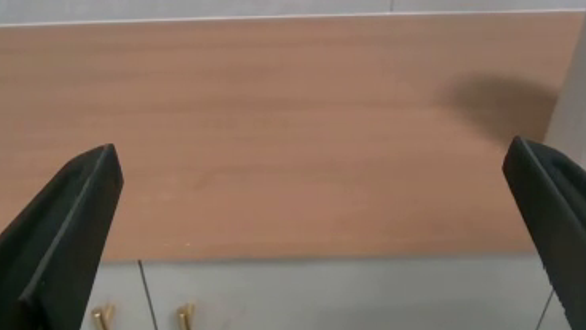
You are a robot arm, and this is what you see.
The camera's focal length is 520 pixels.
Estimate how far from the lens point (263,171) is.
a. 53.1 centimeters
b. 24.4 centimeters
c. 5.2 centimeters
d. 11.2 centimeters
a
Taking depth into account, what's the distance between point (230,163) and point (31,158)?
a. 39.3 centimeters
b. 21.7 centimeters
b
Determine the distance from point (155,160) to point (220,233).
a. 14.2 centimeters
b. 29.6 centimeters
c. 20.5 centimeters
a
